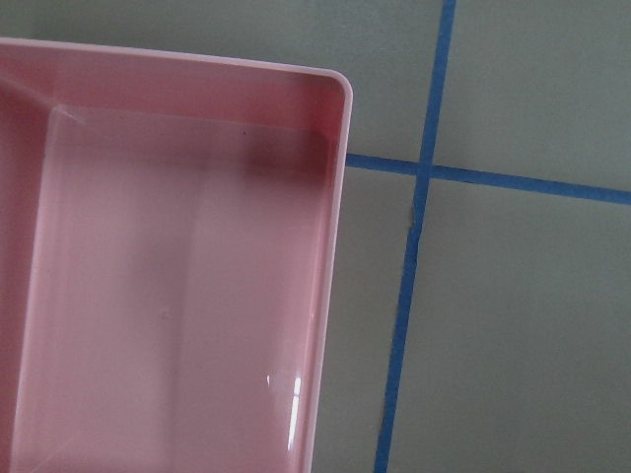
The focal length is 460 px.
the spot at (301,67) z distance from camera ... 26 cm
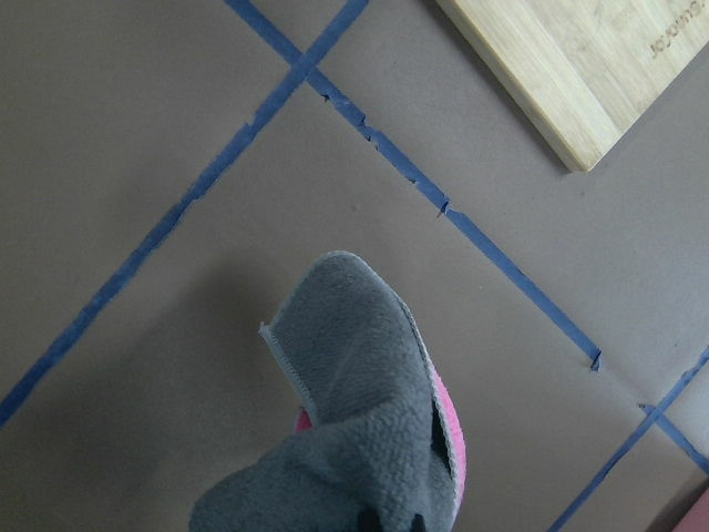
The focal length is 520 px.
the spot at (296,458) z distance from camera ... 18 cm
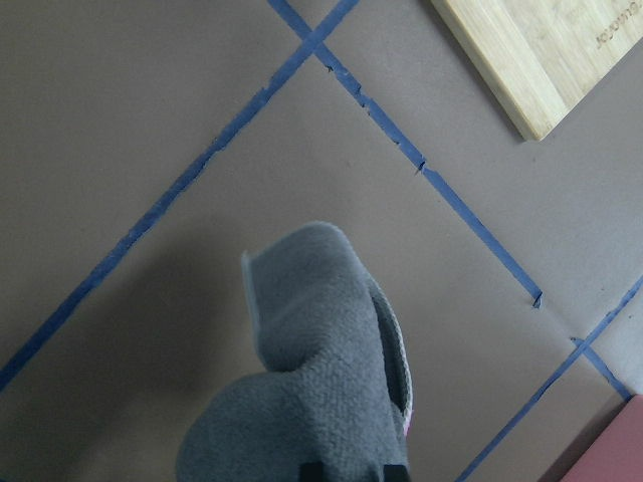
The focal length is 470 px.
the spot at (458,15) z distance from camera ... 34 cm
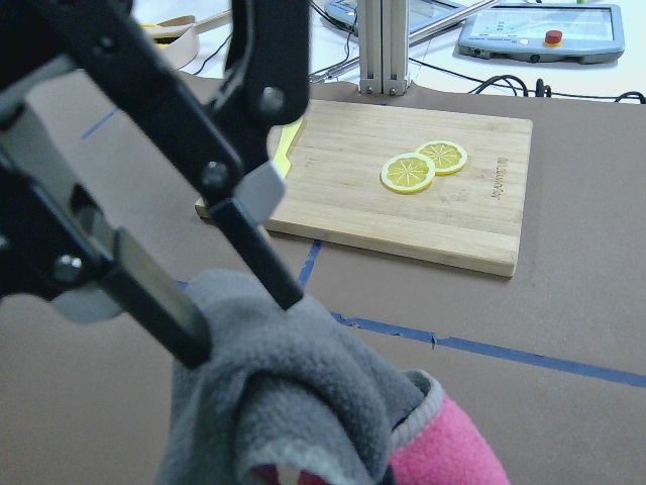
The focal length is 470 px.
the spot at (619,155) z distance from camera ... 51 cm
